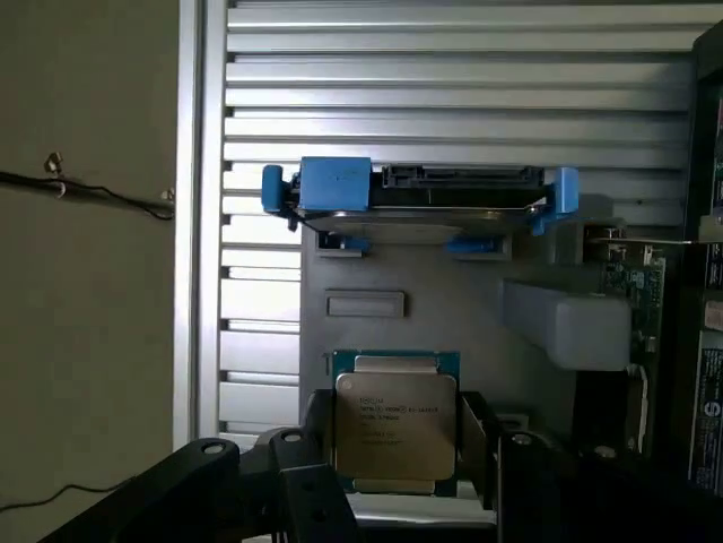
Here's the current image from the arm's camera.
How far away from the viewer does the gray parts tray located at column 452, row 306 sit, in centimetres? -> 30.9
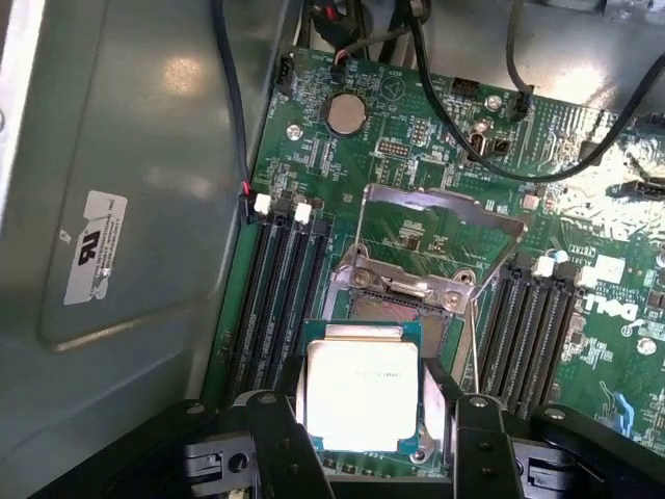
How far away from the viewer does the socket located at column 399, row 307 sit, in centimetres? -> 20.7
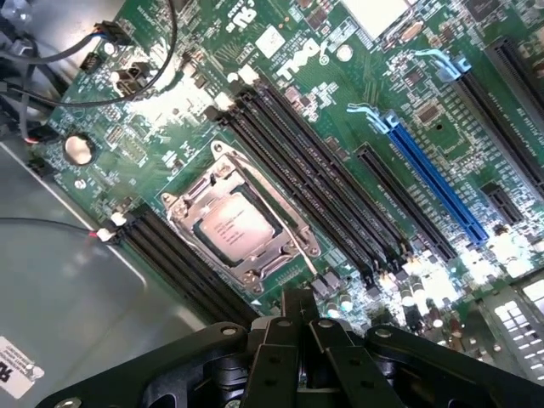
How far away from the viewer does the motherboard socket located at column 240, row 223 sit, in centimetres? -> 22.8
